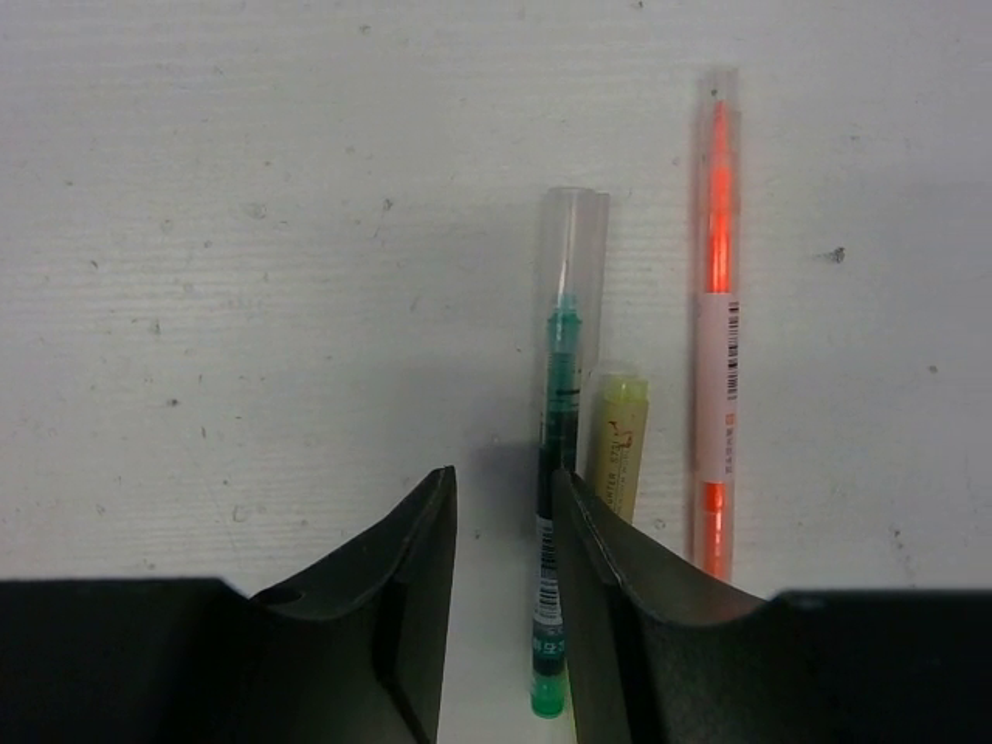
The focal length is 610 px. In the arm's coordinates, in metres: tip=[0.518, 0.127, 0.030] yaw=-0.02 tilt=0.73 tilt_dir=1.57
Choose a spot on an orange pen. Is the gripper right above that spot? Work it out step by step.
Orange pen: at (718, 310)
Going straight down, the gripper lands at: (504, 440)
Gap right in the image ≈ 0.053 m
Gap up in the image ≈ 0.035 m
Image right, in the arm's axes = (cos(yaw), sin(yaw)) = (cos(-0.02), sin(-0.02)) = (1.000, -0.020)
Image up, in the arm's axes = (-sin(yaw), cos(yaw)) = (0.020, 1.000)
Move = gap right * image right + gap up * image up = 0.053 * (1.000, -0.020) + 0.035 * (0.020, 1.000) = (0.054, 0.034) m
Goal = tip + move = (0.518, 0.127) + (0.054, 0.034) = (0.572, 0.161) m
Length of the move = sqrt(0.054^2 + 0.034^2) = 0.064 m
Lined up (within 0.02 m)? 0.064 >= 0.02, so no
